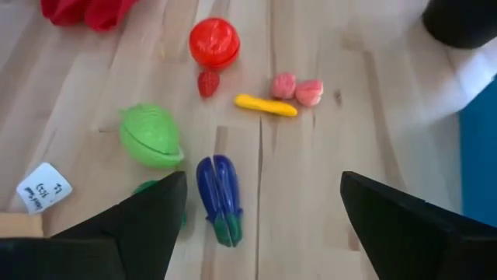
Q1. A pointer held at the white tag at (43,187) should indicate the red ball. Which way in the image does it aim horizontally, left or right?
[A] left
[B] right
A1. B

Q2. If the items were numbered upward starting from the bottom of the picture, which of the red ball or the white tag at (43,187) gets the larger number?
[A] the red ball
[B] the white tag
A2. A

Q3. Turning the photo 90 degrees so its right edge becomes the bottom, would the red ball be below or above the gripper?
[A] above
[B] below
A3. A

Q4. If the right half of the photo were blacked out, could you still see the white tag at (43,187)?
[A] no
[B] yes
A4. B

